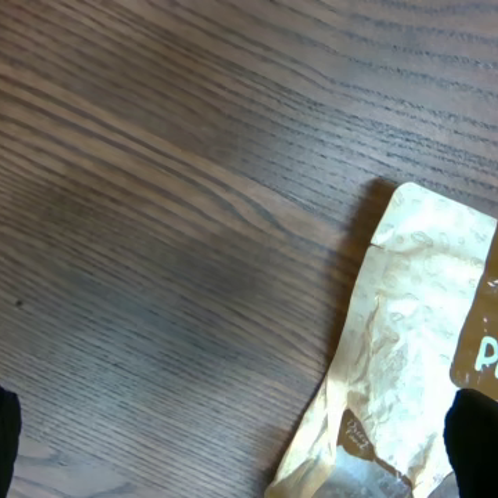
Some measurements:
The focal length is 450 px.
The side of the gripper that the pouch at pixel (475, 345) is on is the right.
From the viewpoint of this photo, the pouch at pixel (475, 345) is 7 inches away.
